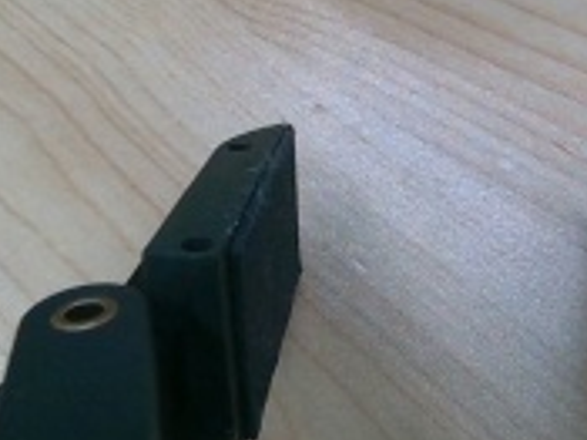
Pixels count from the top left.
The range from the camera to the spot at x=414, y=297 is 11 cm.
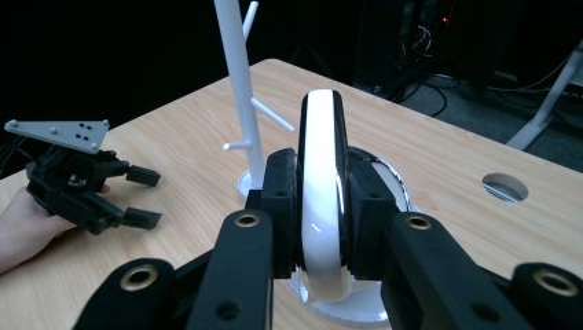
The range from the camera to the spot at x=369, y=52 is 157 cm.
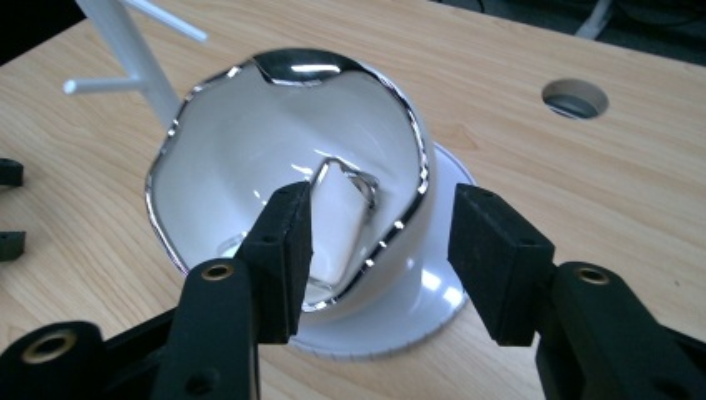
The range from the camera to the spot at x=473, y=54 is 34 cm.
